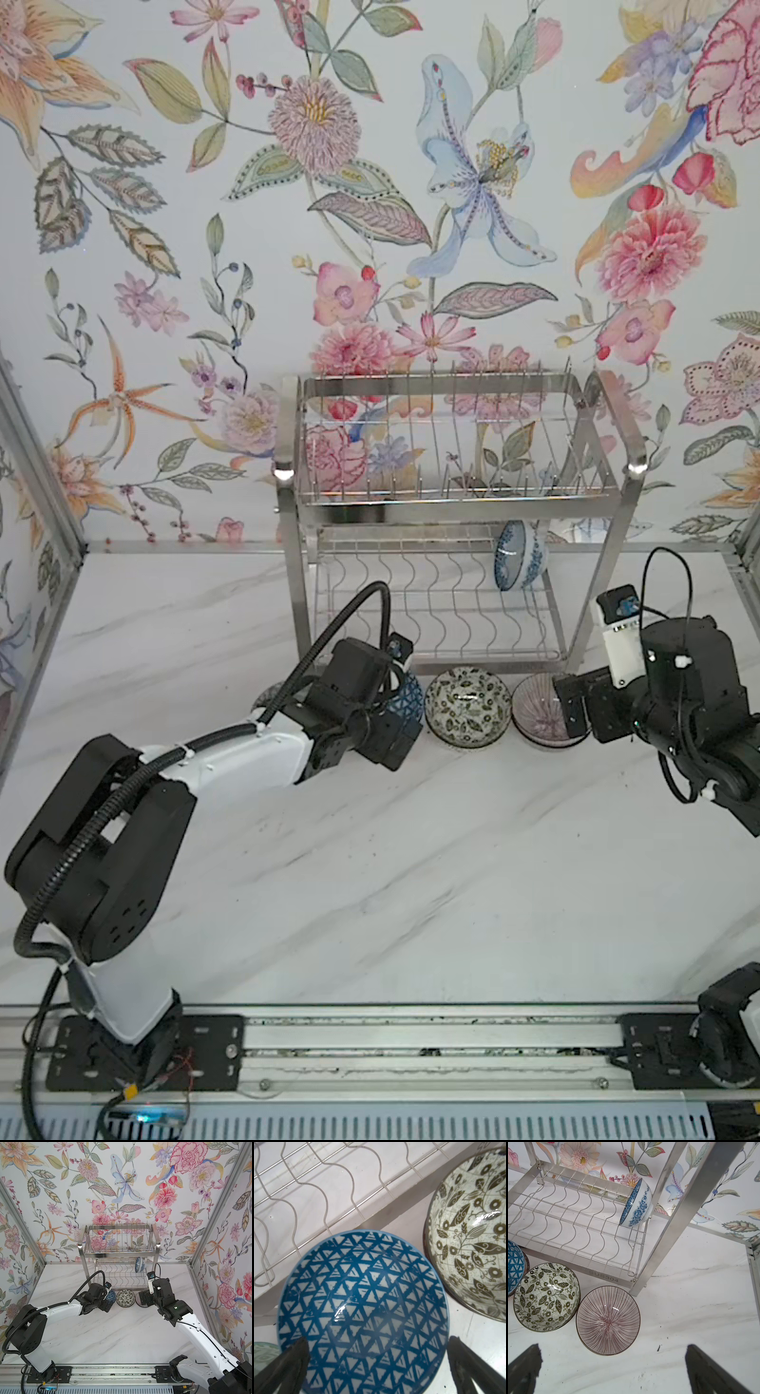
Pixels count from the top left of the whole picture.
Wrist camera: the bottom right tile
How does the arm need to move the fingertips, in the gripper frame, to reach the blue flowered bowl at 637,1204? Round it. Answer: Right 0.06 metres, up 0.06 metres, forward 0.30 metres
Tell me the sideways offset of the black-and-white leaf bowl at 546,1296 relative to the end effector. Round it. Answer: Left 0.13 metres
Measure the gap from the fingertips to the pink striped bowl at 608,1320. Round it. Answer: 0.21 metres
In the approach direction, what's the distance between the fingertips and the black-and-white leaf bowl at 546,1296? Round it. Answer: 0.19 metres
